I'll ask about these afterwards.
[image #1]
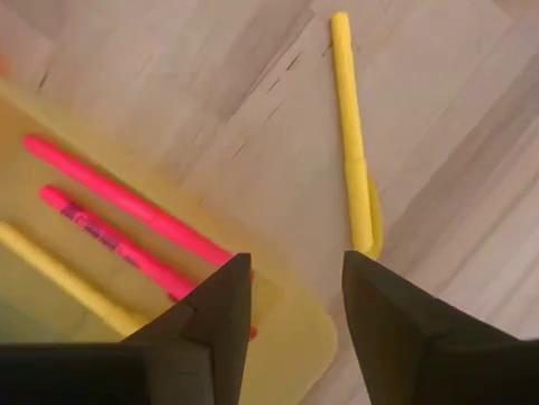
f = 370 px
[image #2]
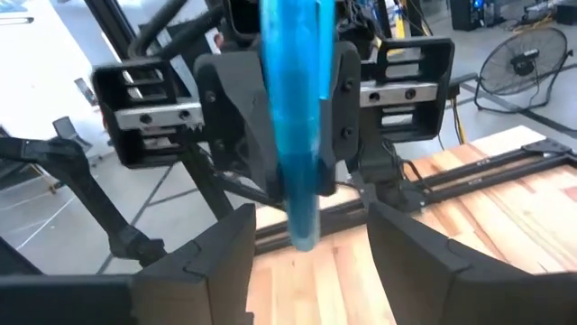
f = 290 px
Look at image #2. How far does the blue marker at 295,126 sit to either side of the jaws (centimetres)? left 0.8
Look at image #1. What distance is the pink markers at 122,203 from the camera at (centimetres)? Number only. 19.1
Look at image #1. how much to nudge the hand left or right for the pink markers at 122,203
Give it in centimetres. left 8.5
